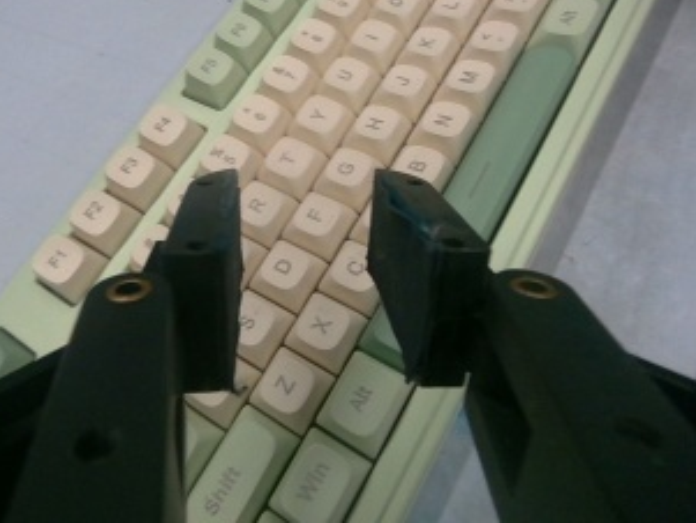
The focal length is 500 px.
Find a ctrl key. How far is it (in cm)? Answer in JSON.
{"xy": [227, 498], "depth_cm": 12.4}
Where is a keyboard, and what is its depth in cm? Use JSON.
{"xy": [431, 72], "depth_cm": 17.0}
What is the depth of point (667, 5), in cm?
19.1
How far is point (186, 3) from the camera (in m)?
0.26
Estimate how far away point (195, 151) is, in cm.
17.6
